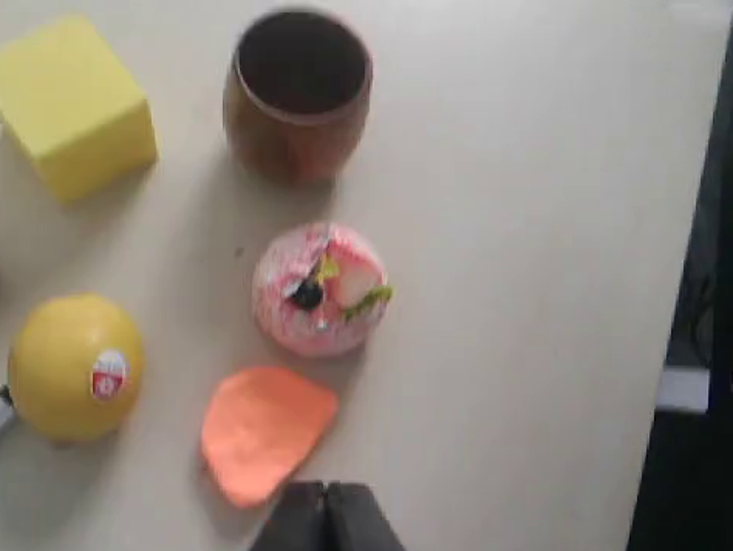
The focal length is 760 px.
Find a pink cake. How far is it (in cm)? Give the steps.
Location: (322, 293)
Endpoints: (280, 343), (360, 235)
Size in the image = √((360 − 280)² + (343 − 235)²) = 134 px
Actual size ≈ 6.7 cm
Distance from the camera = focal length × actual size / size in the image = 760 × 6.7 / 134 = 38.0 cm
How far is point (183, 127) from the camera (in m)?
0.42
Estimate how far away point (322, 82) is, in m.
0.40
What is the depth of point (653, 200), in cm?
44.8
